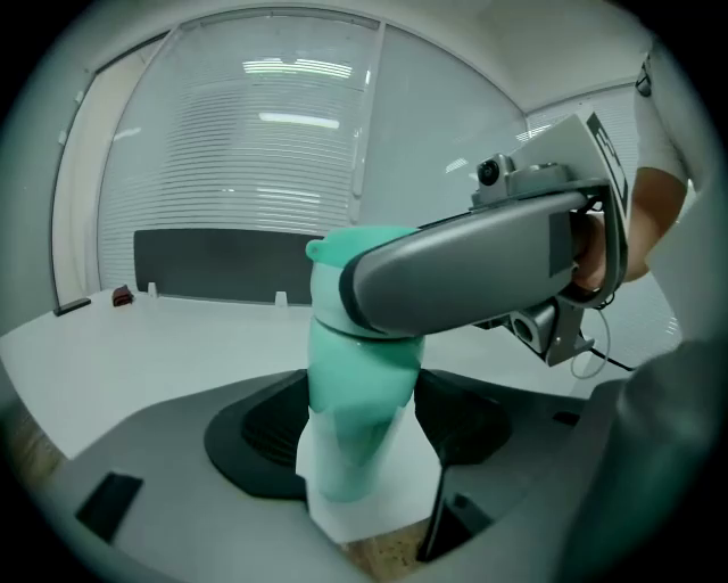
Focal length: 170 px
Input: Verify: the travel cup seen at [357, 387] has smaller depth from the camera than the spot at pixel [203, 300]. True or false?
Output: True
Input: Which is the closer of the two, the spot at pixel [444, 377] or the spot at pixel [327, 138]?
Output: Going with the spot at pixel [444, 377].
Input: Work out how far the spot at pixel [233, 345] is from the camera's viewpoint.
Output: Around 32.2cm.
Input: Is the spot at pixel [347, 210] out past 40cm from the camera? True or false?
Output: True
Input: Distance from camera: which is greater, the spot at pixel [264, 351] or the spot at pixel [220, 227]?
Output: The spot at pixel [220, 227] is the farther one.
